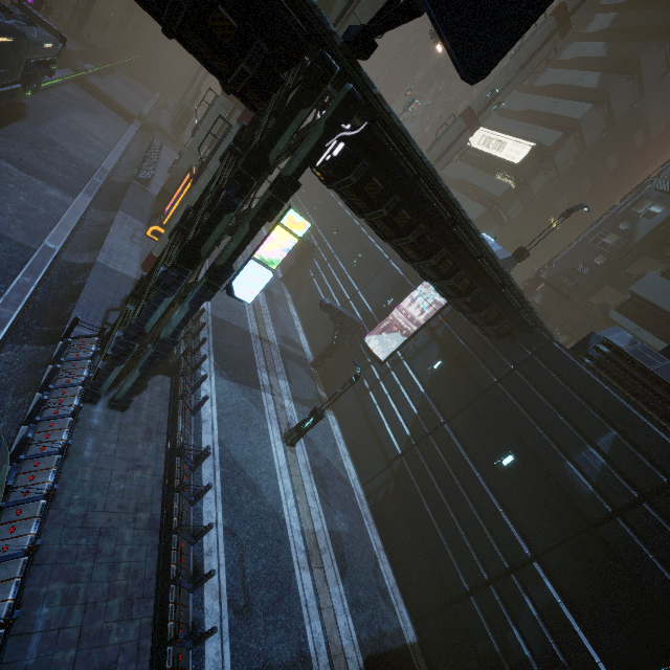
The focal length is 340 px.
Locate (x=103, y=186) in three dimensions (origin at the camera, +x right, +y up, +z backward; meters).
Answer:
(-16.50, 10.54, -23.84)

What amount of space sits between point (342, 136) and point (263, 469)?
1262 centimetres

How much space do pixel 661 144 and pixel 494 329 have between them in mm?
40308

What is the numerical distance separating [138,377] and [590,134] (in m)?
43.3

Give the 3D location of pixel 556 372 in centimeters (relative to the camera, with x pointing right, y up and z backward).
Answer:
(917, -154, -1388)

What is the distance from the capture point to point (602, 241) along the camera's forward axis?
2520 cm

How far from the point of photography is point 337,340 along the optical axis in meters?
23.4

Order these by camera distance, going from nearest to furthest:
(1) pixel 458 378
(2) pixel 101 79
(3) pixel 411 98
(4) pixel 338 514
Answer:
(4) pixel 338 514, (1) pixel 458 378, (3) pixel 411 98, (2) pixel 101 79

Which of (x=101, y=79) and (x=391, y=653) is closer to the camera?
(x=391, y=653)

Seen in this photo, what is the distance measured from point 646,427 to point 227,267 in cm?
1456

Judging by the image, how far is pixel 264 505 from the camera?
42.7 feet

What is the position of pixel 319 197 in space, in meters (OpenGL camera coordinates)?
(-1.63, 14.81, -36.03)

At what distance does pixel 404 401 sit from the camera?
722 inches

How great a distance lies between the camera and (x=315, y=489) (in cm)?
1564

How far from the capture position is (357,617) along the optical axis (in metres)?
12.4

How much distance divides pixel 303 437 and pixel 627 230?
27.0 m

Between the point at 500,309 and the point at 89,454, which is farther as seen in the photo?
the point at 500,309

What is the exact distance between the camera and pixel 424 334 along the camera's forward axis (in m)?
19.4

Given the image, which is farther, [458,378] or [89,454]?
[458,378]

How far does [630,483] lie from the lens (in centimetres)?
1120

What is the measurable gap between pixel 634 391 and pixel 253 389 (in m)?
16.2

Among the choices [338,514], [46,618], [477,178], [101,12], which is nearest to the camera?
[46,618]

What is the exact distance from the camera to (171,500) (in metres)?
10.1
